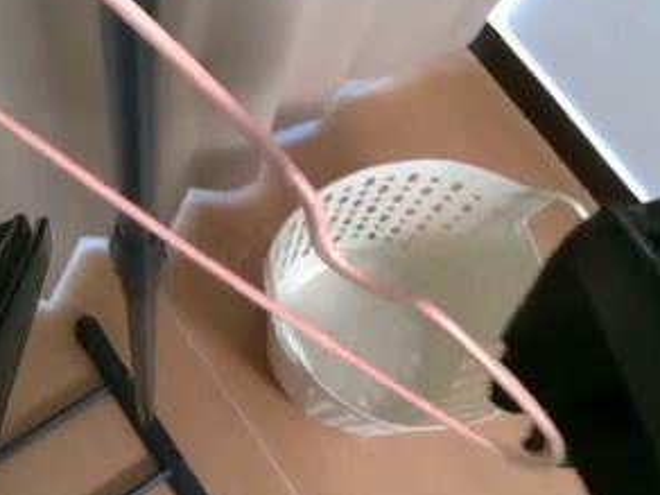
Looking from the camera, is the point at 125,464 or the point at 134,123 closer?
the point at 134,123

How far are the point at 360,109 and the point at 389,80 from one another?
81 mm

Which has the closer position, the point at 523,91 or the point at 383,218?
the point at 383,218

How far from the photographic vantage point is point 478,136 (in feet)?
5.063

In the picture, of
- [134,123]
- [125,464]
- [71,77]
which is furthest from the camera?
[125,464]

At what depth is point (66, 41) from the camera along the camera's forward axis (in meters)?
0.740

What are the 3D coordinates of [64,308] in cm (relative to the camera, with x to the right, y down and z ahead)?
(-44.1, 10.1, 118.3)

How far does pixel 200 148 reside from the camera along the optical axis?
3.883 feet

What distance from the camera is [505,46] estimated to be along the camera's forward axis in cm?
152.2

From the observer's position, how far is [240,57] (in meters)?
0.951

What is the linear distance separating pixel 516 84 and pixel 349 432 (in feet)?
2.618

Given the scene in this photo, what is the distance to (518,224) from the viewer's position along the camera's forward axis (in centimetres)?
111.3

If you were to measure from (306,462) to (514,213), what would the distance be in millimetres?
511

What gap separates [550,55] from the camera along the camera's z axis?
1445 millimetres

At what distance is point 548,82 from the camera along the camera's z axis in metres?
1.483

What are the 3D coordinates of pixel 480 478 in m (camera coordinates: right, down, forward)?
(0.249, 0.388, 1.259)

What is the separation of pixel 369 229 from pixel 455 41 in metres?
0.515

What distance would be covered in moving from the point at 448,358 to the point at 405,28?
575mm

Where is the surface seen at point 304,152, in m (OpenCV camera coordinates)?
(-0.055, -0.183, 1.434)

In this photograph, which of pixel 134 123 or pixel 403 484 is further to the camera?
pixel 403 484

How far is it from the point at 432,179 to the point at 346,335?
32.5 cm

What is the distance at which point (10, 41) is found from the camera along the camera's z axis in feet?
2.231

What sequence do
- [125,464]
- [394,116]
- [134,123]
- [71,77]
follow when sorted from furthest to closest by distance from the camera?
[394,116] → [125,464] → [71,77] → [134,123]
